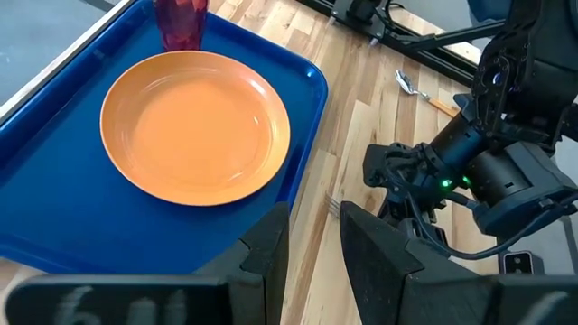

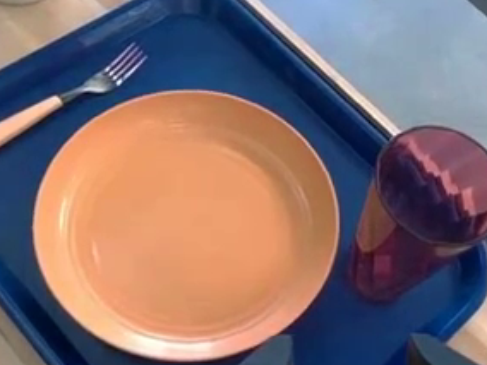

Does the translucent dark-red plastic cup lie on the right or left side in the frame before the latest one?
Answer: Left.
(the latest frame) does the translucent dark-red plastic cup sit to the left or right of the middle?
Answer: Right.
